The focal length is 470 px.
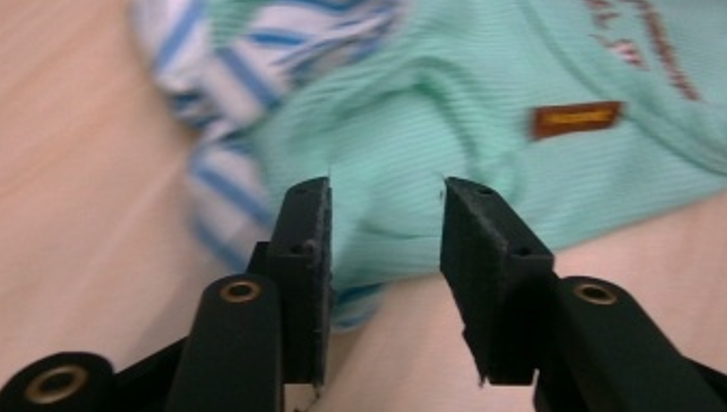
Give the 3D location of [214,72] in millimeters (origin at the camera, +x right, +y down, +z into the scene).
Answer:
(-47, -42, 145)

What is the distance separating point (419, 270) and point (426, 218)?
0.051 feet

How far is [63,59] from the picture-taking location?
156mm

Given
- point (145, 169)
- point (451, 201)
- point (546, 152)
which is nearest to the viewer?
point (451, 201)

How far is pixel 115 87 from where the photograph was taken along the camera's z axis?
6.10 inches

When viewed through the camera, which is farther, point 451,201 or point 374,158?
point 374,158

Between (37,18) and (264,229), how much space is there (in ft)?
0.40

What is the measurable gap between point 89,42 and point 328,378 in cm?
14.0

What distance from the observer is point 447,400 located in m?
0.14

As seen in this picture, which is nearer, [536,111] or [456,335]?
[456,335]

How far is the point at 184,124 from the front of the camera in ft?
0.50

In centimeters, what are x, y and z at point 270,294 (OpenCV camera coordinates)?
(-1.4, 1.3, 7.0)

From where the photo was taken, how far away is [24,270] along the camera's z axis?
0.428 ft

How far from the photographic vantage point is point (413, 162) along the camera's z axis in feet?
0.49

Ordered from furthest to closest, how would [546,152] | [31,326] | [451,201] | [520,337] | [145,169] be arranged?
[546,152] → [145,169] → [31,326] → [451,201] → [520,337]

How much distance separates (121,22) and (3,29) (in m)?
0.04

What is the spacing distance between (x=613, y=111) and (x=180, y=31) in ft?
0.52

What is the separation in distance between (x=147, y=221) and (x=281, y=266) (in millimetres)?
85

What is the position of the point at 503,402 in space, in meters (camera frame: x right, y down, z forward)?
(0.040, 0.056, 0.137)

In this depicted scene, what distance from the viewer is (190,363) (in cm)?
5.6

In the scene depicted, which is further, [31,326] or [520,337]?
[31,326]

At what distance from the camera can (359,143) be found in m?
0.15

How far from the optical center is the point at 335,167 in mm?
145
